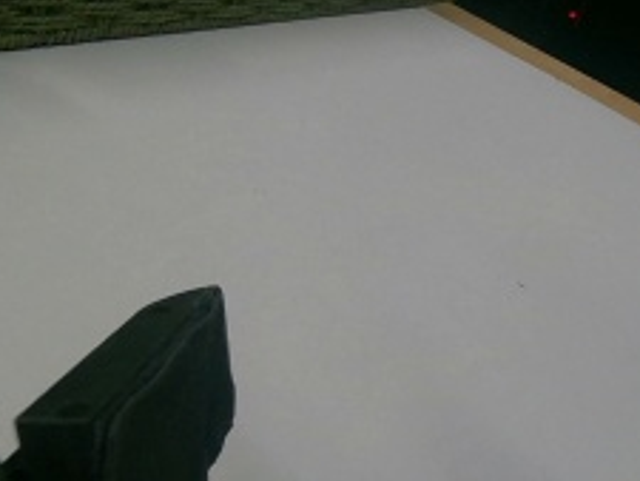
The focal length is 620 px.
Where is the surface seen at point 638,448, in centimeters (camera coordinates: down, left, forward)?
(7.2, -11.0, 19.7)

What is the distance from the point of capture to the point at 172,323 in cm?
8.5

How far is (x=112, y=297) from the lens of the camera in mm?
220

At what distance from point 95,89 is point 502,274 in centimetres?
21.5

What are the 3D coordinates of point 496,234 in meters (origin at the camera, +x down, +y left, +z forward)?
(-0.003, -0.083, 0.282)

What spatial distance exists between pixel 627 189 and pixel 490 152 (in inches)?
3.28

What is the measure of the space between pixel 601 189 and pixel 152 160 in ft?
0.772

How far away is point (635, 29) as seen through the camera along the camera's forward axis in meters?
1.567

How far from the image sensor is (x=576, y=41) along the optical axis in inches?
67.83

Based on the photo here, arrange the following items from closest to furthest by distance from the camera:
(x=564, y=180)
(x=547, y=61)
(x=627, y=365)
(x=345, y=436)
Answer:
(x=345, y=436) < (x=627, y=365) < (x=564, y=180) < (x=547, y=61)

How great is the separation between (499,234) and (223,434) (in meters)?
0.215

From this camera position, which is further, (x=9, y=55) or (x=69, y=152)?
(x=9, y=55)

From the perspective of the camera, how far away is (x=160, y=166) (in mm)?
283

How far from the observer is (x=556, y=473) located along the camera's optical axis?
0.607 feet

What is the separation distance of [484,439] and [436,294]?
0.068 metres

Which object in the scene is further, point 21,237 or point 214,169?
point 214,169

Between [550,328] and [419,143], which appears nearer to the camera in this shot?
[550,328]

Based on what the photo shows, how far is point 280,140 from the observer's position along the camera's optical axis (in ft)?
1.037

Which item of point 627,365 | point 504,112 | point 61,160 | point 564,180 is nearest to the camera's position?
point 627,365

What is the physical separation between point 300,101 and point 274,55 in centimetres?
5.8

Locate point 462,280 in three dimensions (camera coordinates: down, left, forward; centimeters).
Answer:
(1.7, -6.0, 25.4)

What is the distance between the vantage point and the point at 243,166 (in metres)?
0.293

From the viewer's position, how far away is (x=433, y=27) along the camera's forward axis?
19.31 inches
